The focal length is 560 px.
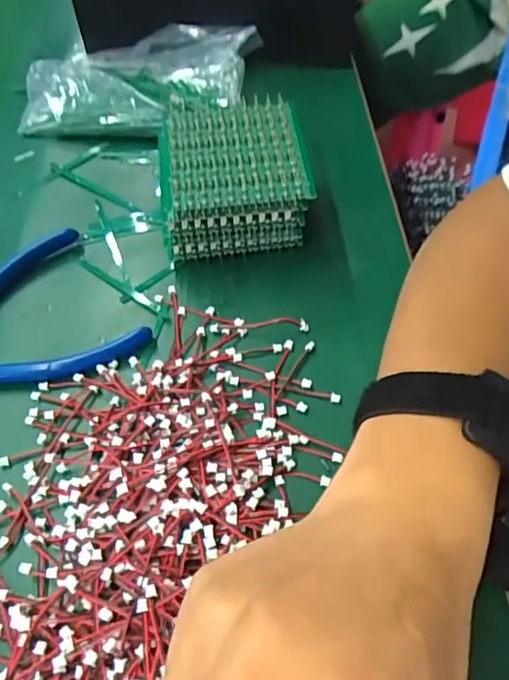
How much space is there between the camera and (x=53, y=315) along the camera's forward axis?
33.7 centimetres

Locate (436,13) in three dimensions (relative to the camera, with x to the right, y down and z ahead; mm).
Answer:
(294, -524, 905)

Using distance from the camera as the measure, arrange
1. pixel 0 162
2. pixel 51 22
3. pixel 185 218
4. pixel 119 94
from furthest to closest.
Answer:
pixel 0 162, pixel 51 22, pixel 119 94, pixel 185 218

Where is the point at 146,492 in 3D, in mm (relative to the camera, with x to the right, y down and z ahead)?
(-49, 69, 257)

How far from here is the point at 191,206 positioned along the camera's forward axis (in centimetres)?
31.4

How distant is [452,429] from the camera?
0.653 ft

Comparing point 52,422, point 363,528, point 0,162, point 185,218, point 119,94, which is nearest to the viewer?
point 363,528

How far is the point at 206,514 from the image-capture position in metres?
0.245

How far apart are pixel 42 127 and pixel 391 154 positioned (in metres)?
0.868

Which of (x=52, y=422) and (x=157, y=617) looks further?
(x=52, y=422)

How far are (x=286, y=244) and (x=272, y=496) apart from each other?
156mm

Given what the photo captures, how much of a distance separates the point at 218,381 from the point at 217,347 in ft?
0.069

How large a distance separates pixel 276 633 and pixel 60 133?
42.0cm

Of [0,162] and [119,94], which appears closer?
[119,94]

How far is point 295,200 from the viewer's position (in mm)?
315

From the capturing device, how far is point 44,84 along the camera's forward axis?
18.40 inches

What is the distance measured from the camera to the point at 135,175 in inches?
16.51

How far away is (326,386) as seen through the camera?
294 millimetres

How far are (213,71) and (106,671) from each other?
0.416m

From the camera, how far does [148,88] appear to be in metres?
0.443

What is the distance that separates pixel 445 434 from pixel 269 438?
99 millimetres

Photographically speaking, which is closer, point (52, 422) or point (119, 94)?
point (52, 422)

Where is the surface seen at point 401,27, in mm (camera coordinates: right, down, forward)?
(233, -496, 894)
